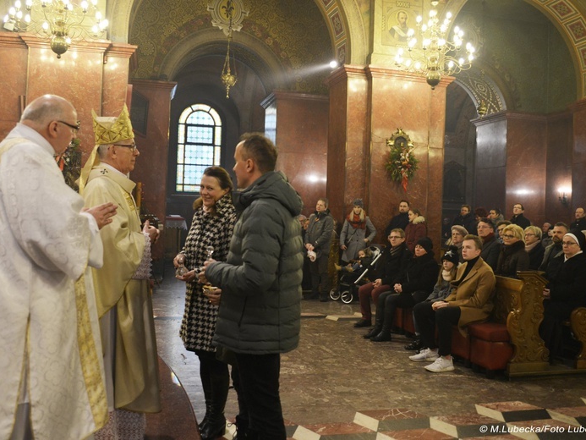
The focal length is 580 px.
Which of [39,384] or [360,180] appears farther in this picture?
[360,180]

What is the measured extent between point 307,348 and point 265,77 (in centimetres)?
1138

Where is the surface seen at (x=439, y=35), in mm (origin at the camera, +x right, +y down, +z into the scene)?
(2595, -3277, 10230)

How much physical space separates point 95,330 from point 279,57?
1384cm

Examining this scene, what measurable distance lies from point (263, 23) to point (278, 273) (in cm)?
1391

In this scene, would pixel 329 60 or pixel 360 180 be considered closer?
pixel 360 180

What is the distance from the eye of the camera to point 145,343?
326 centimetres

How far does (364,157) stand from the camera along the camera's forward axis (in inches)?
454

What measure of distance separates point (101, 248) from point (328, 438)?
2.21m

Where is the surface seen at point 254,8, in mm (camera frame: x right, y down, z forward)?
(-1036, -5620, 15358)

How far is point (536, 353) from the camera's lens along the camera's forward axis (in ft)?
18.7

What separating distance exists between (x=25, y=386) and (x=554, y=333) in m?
5.32

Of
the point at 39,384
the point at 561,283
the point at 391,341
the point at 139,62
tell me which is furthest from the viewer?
the point at 139,62

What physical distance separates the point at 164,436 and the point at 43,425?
1.32 metres

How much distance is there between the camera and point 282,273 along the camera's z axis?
2810 mm

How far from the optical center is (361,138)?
1157 cm

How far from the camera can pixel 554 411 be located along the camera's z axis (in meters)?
4.62

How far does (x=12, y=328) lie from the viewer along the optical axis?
240cm

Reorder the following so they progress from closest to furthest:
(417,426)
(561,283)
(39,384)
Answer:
(39,384) < (417,426) < (561,283)

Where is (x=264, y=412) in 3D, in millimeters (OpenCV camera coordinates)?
(-139, 928, 2781)

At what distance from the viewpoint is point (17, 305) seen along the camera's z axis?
2.40 m

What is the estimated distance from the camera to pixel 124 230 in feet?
10.4

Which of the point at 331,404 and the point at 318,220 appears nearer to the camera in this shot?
the point at 331,404
